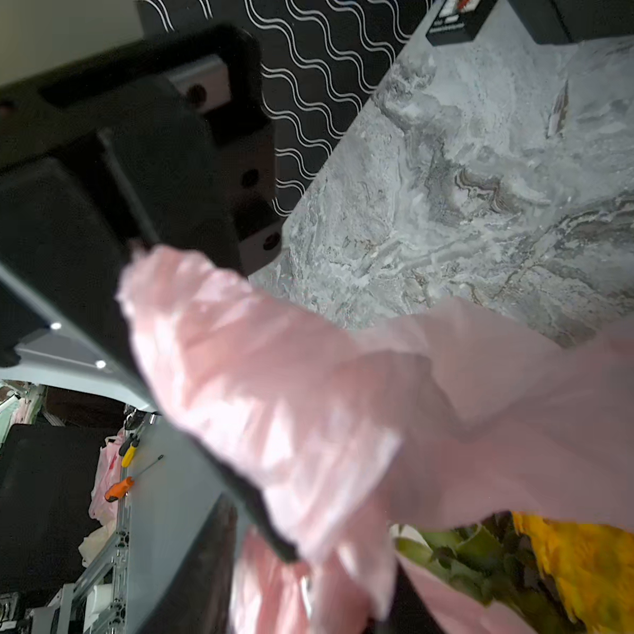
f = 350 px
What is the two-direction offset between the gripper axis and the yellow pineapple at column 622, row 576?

Right: 14.3 cm, down: 7.7 cm.

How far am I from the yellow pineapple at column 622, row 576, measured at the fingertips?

About 16.5 cm.

